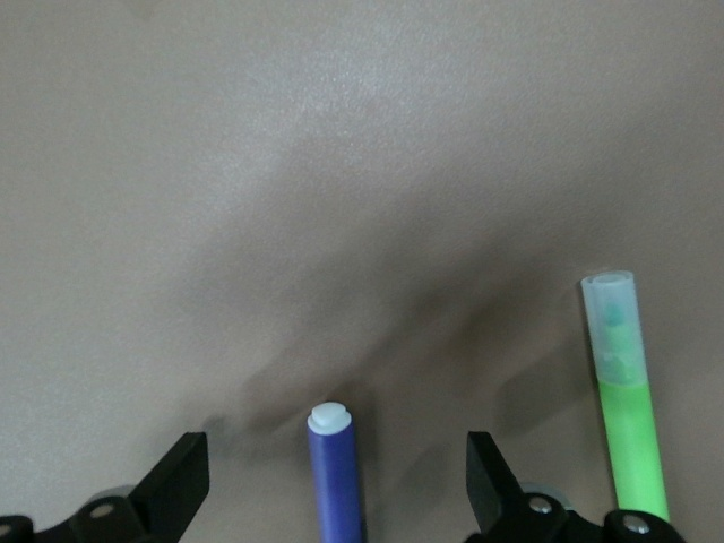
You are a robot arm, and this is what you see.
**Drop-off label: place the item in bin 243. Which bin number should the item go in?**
Bin 243

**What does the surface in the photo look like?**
Plain, pale grey surface with shadows

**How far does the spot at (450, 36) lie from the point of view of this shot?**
Close to 0.130 m.

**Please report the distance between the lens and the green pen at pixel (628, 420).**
It's roughly 0.147 m from the lens.

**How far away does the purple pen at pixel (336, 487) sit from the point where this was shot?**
I'd estimate 0.154 m.

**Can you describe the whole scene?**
A bright green marker with a translucent cap is on the right, and a blue-purple cylinder with a white end is near the bottom centre. Two black gripper fingers reach in from the bottom edge. The rest is a plain greyish surface with soft shadows across it.

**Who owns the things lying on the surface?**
I can't tell from the photo who owns them.

